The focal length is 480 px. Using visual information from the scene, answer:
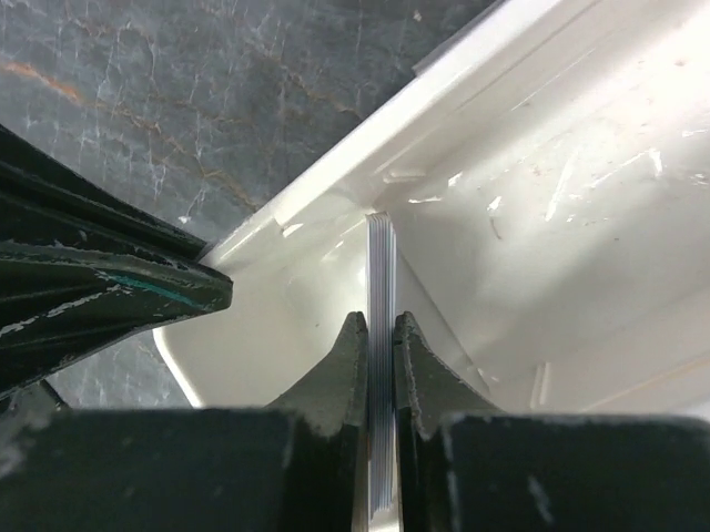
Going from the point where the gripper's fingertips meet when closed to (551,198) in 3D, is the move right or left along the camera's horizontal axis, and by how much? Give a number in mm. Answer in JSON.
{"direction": "right", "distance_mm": 57}

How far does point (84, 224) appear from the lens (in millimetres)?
119

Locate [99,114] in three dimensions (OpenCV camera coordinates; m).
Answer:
(-0.121, -0.072, 0.236)

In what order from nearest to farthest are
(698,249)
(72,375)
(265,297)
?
(698,249) → (265,297) → (72,375)

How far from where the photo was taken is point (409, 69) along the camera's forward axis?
167 millimetres

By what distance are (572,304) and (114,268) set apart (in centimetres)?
14.0

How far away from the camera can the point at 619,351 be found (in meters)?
0.154

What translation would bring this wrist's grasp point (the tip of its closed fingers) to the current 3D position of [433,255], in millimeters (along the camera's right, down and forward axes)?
(20, -21, 30)

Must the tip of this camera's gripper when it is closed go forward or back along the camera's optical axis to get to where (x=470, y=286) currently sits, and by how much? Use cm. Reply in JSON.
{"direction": "forward", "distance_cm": 2.6}

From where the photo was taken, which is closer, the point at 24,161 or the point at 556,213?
the point at 24,161

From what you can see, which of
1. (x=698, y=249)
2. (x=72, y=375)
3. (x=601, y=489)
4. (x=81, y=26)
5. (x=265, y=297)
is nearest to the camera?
(x=601, y=489)

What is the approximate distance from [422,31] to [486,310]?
0.101 m

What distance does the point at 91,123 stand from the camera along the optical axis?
239 mm

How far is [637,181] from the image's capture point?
0.471ft

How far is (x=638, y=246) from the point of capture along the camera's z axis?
0.148m

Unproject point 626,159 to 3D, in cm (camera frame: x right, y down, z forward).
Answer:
(8.5, -3.4, 14.4)

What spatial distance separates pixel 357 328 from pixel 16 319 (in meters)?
0.081

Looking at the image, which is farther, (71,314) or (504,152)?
(504,152)

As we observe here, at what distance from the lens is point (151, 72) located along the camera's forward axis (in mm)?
217

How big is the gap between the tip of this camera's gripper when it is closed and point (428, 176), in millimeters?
54

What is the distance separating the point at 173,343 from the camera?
6.29 inches

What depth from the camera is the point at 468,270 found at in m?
0.174

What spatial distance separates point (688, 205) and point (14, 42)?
30.6 cm

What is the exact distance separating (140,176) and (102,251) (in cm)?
12.9

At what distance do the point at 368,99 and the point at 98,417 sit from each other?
160 millimetres

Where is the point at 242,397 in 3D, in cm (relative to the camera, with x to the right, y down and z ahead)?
(-3.8, 4.5, 16.6)

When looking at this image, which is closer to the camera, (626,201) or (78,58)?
(626,201)
